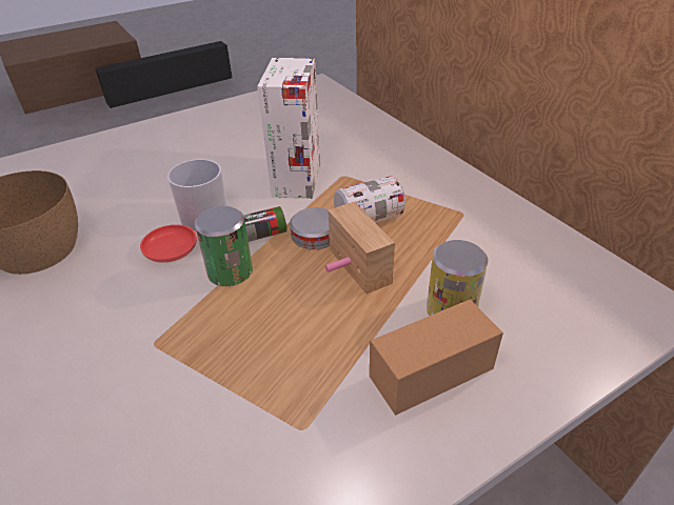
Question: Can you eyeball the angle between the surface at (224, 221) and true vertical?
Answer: 90°

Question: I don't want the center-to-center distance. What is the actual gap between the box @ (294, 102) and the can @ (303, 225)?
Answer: 74 mm

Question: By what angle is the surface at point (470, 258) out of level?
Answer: 0°

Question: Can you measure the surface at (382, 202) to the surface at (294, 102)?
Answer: 227 mm

